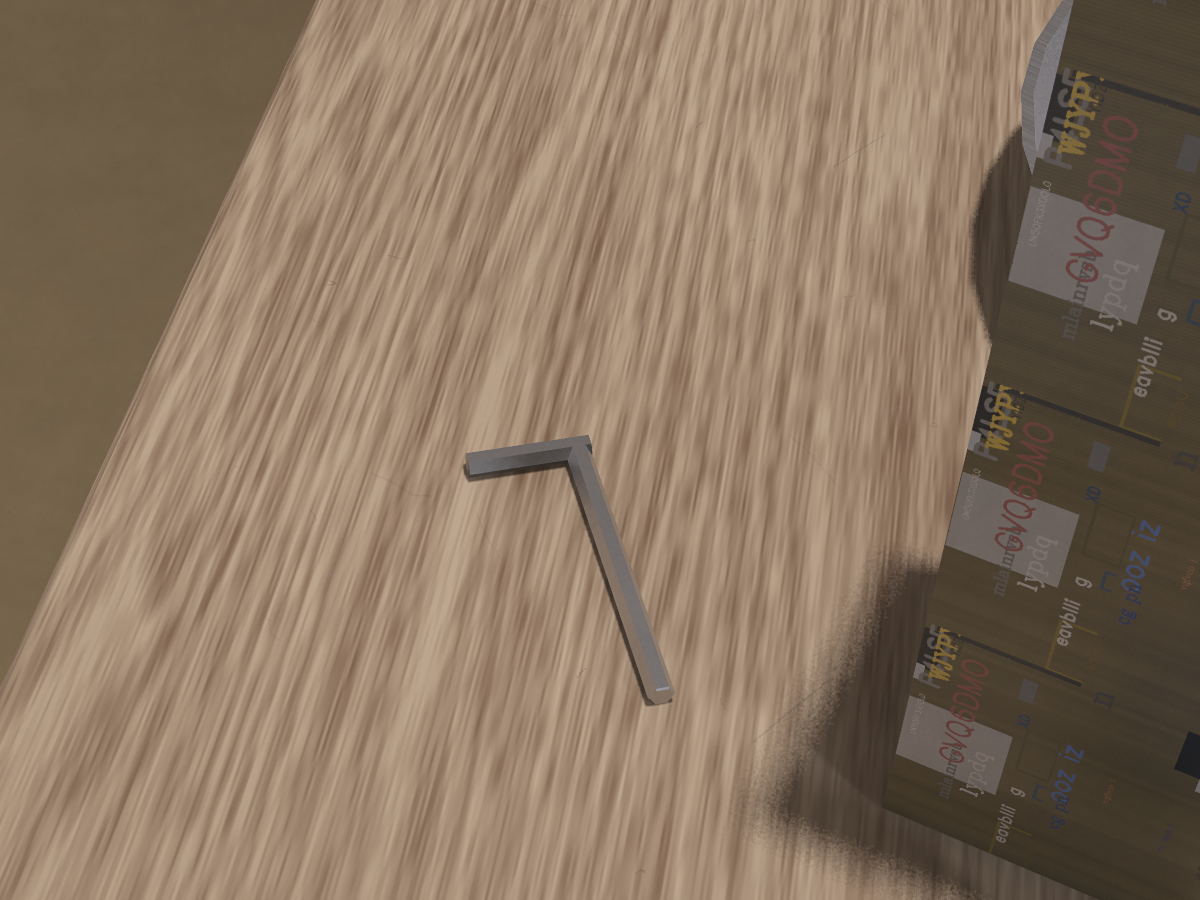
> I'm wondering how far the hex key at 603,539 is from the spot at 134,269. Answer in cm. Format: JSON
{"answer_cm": 115.0}
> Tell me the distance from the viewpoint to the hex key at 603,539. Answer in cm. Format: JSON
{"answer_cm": 45.6}
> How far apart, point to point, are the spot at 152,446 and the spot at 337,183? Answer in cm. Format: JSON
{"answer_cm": 10.1}
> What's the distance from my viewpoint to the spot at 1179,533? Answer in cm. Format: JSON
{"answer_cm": 33.4}
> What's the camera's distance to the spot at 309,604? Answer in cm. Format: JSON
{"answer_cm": 44.6}
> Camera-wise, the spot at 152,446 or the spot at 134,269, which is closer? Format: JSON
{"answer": "spot at 152,446"}
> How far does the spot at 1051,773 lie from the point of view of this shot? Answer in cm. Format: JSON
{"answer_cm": 38.5}
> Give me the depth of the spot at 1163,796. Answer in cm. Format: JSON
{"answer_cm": 37.5}
